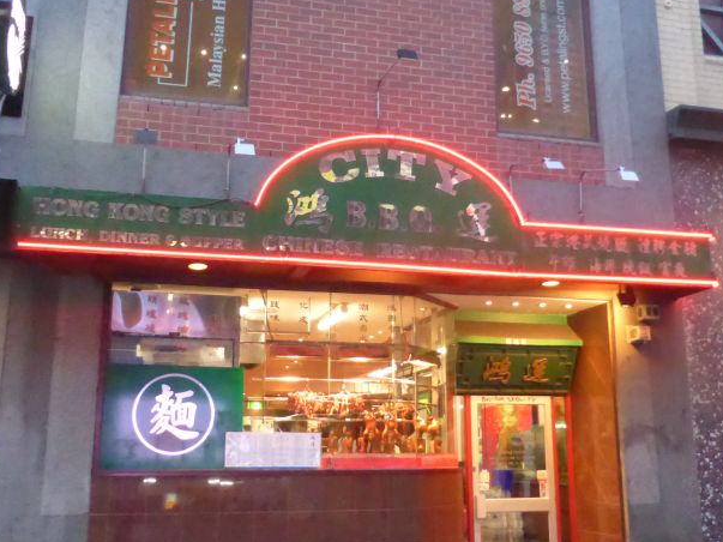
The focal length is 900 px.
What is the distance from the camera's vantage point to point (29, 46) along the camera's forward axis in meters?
8.21

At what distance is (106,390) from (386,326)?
2743 mm

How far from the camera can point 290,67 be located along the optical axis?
29.1ft

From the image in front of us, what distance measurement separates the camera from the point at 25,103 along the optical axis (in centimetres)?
811

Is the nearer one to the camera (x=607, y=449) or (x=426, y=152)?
(x=426, y=152)

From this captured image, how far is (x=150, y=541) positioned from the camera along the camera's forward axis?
308 inches

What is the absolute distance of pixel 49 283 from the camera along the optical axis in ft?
26.1

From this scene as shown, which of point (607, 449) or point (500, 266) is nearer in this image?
point (500, 266)

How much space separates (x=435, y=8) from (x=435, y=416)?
4.30 metres

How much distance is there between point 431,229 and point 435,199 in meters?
0.29

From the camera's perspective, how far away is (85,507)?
775cm

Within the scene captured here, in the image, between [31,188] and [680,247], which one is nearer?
[31,188]

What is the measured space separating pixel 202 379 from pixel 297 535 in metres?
1.63

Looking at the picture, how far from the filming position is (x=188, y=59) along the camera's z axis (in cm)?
887

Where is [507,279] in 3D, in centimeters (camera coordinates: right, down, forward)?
(136, 8, 829)

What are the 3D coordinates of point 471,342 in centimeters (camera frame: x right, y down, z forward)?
(119, 76, 970)

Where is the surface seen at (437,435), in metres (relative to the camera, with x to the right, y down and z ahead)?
(0.77, 1.67, 9.24)

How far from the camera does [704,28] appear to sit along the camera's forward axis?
10.8 metres

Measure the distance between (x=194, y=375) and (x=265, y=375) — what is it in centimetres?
67

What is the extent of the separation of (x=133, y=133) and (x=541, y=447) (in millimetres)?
5598

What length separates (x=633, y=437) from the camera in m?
9.29
